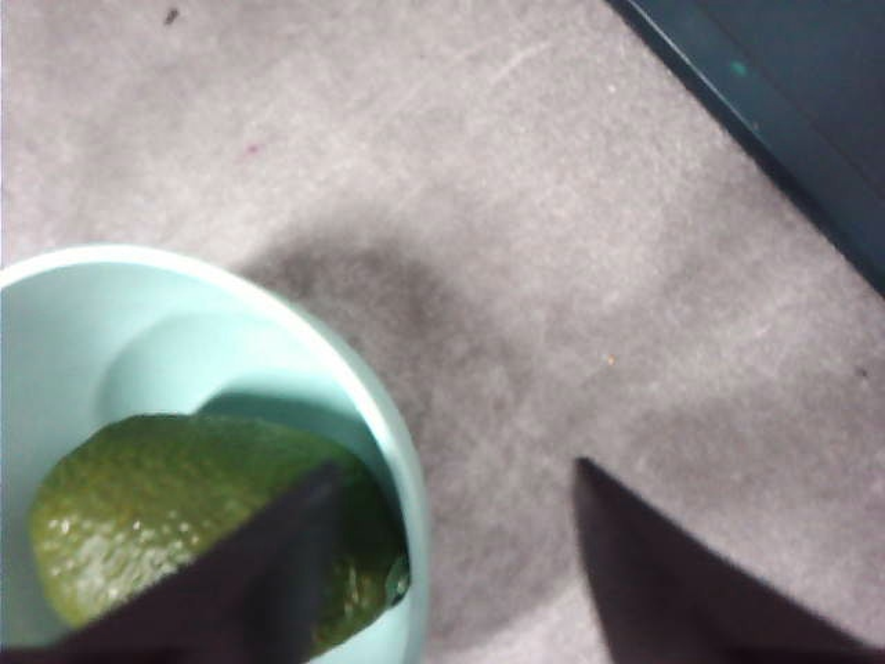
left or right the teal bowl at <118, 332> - left
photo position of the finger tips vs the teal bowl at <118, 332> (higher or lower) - lower
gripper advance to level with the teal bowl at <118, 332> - 37 millimetres
